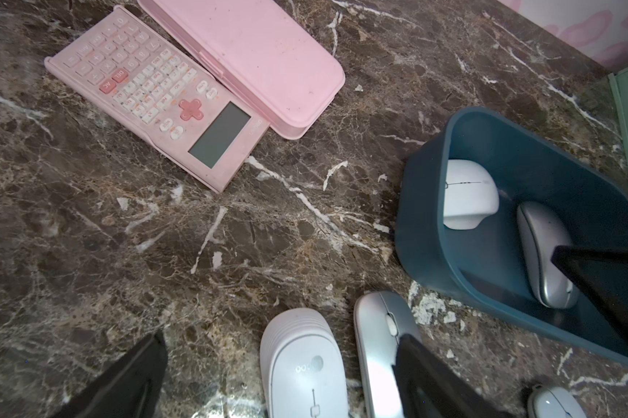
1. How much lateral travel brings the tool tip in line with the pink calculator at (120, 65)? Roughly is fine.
left: 13 centimetres
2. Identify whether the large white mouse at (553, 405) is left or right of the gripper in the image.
right
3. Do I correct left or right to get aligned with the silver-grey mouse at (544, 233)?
right
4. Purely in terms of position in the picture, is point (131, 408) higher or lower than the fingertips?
lower
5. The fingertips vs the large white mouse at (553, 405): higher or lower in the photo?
higher
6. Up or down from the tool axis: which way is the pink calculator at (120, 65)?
up
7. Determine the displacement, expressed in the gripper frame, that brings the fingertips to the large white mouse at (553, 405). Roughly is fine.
right: 25 centimetres / down: 17 centimetres / forward: 6 centimetres
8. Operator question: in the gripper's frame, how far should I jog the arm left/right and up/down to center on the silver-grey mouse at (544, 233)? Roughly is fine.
right: 28 centimetres / down: 5 centimetres
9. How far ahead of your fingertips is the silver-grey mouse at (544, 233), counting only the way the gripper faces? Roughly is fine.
16 centimetres
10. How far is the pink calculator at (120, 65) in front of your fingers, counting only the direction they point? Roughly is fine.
16 centimetres
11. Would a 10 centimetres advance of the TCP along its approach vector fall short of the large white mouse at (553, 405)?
nope
